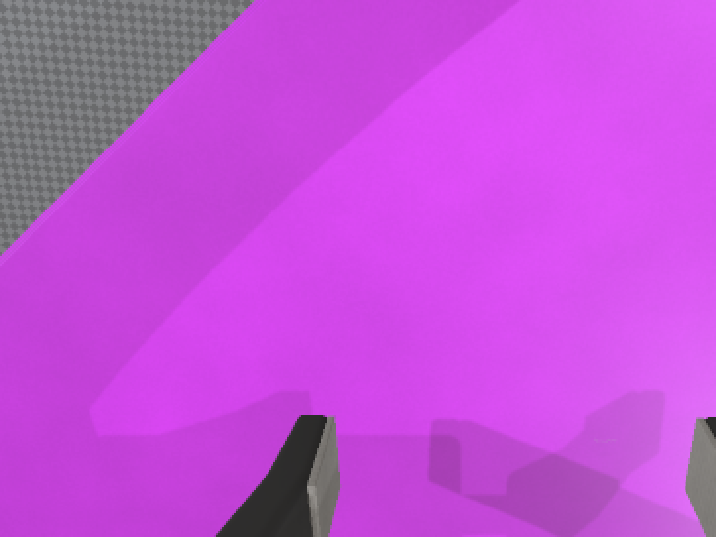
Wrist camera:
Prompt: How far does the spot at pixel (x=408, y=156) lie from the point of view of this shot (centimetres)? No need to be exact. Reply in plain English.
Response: The spot at pixel (x=408, y=156) sits 14 centimetres from the camera.

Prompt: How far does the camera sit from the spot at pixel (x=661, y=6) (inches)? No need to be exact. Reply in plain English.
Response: Relative to the camera, the spot at pixel (x=661, y=6) sits at a depth of 5 inches.

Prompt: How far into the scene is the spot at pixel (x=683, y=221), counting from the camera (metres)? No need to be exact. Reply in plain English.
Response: The range from the camera to the spot at pixel (x=683, y=221) is 0.14 metres.

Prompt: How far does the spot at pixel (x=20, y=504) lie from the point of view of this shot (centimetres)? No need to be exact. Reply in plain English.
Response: The spot at pixel (x=20, y=504) sits 19 centimetres from the camera.

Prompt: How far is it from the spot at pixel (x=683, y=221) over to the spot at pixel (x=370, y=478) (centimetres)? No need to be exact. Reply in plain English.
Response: A string stretched from the spot at pixel (x=683, y=221) to the spot at pixel (x=370, y=478) would measure 10 centimetres.

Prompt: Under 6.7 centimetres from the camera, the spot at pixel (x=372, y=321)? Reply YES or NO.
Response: NO.

